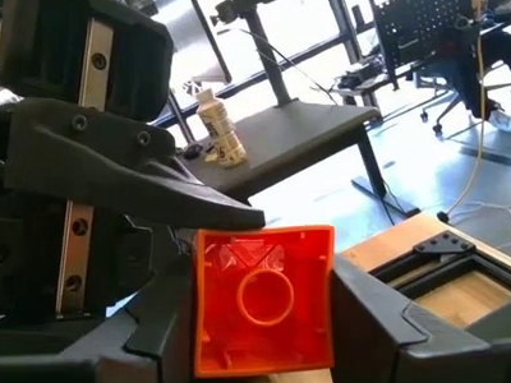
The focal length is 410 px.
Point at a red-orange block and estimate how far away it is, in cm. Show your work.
Pixel: (265, 289)
Edges: (263, 229), (263, 374)
Size in the image = 374 - 229 = 145 px
Physical size ≈ 3.1 cm
Depth = focal length * physical size / size in the image = 410 * 3.1 / 145 = 8.8 cm
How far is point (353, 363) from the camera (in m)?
0.069
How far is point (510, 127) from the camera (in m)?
2.790
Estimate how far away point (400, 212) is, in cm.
248.9
